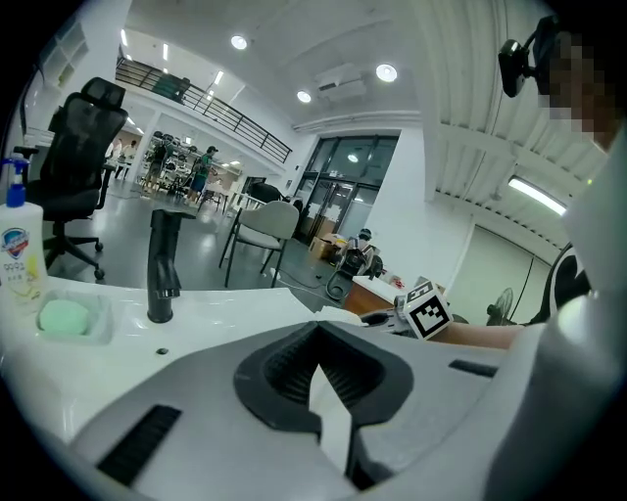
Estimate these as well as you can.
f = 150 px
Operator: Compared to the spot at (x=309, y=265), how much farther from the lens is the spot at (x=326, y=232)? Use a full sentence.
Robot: Compared with the spot at (x=309, y=265), the spot at (x=326, y=232) is farther from the lens by 2.1 meters.
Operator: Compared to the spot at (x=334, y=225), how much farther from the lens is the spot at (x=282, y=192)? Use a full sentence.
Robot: Compared with the spot at (x=334, y=225), the spot at (x=282, y=192) is farther from the lens by 1.4 meters.
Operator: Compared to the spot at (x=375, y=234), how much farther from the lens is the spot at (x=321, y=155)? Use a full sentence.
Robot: Compared with the spot at (x=375, y=234), the spot at (x=321, y=155) is farther from the lens by 2.1 meters.
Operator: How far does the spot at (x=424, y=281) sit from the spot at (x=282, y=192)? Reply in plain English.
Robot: Straight-line distance, the spot at (x=282, y=192) to the spot at (x=424, y=281): 6.0 meters.
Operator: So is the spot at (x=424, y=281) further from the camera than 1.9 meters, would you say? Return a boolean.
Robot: True
